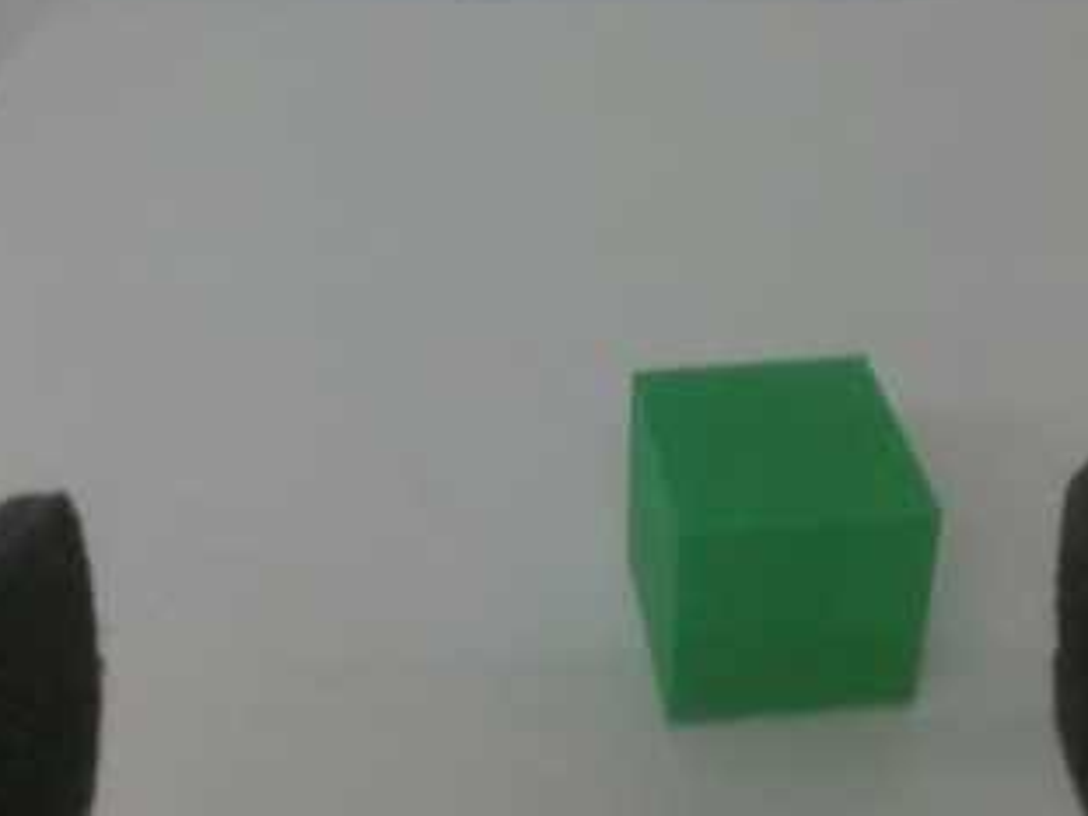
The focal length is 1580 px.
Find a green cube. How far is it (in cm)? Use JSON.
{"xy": [785, 499], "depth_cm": 29.7}
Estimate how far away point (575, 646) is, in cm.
33.4
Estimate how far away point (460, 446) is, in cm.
39.6
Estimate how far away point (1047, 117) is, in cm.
54.6
